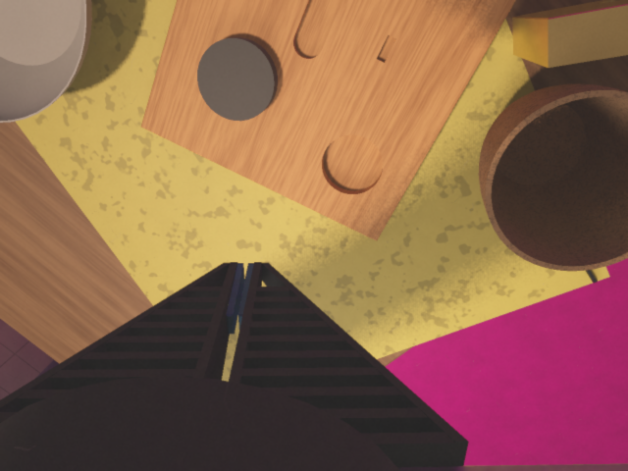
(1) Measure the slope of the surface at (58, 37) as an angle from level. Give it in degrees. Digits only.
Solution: 0
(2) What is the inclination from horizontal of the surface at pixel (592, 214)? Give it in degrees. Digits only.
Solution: 81
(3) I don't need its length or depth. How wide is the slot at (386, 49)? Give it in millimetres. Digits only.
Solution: 6
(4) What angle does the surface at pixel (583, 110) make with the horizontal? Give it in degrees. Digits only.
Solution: 70
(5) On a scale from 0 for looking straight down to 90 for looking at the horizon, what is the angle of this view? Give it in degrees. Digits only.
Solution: 26
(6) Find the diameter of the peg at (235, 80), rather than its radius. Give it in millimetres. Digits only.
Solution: 50
